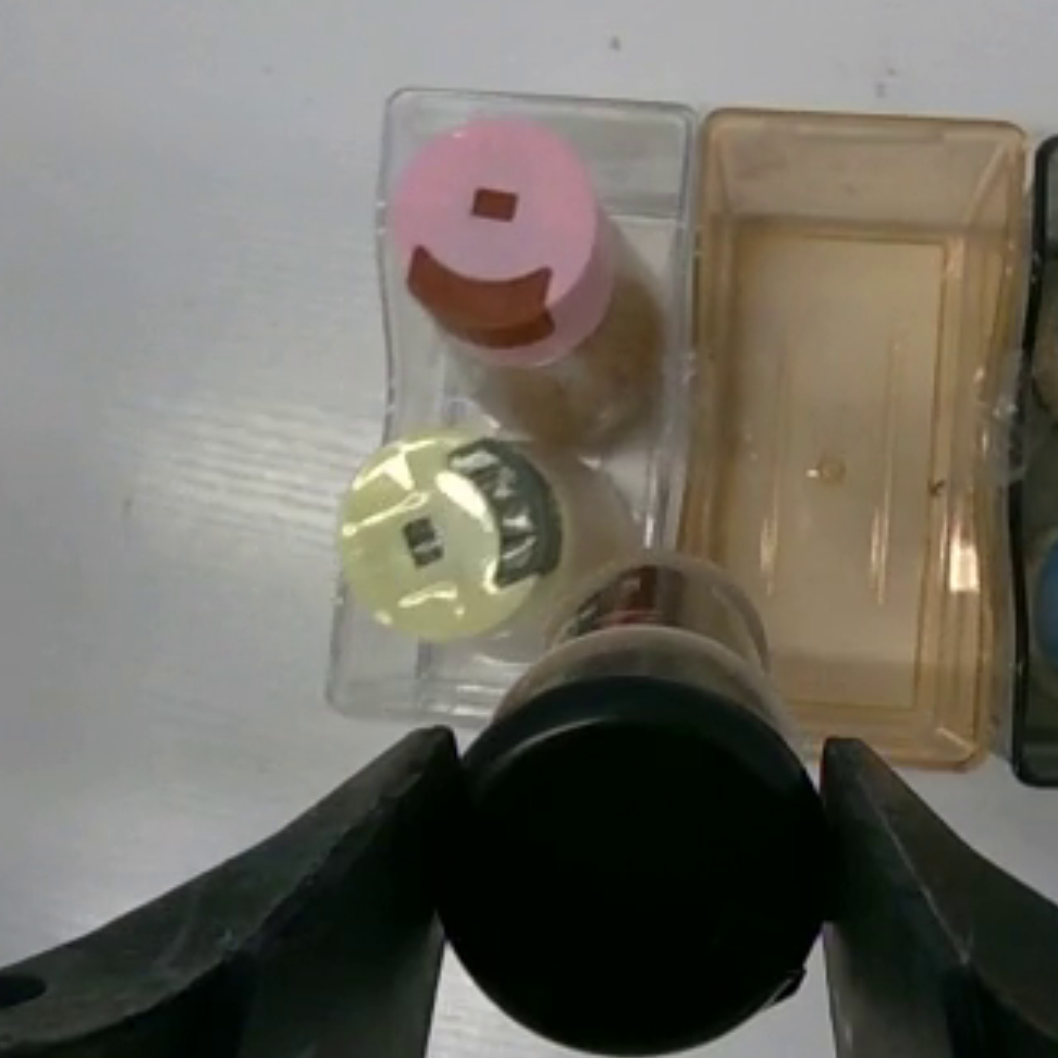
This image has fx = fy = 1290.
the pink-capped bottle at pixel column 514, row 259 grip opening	4.4 cm
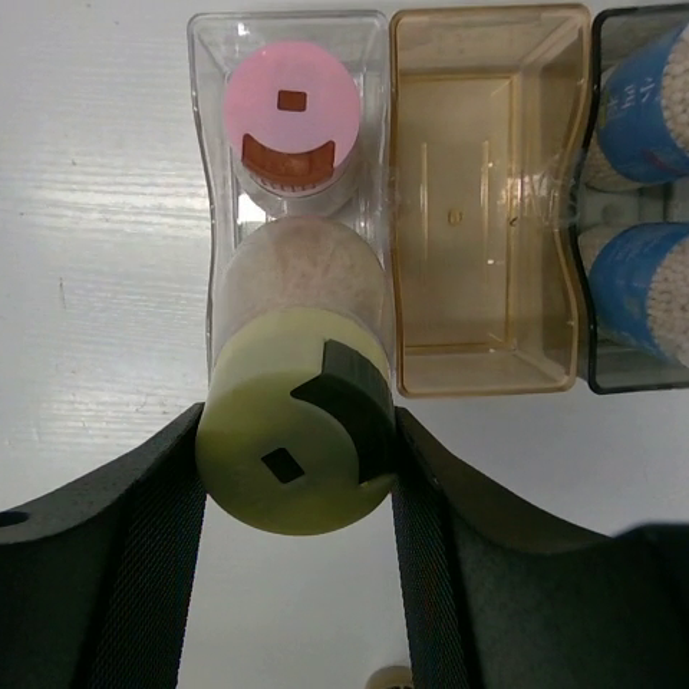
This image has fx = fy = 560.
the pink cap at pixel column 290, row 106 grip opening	4.5 cm
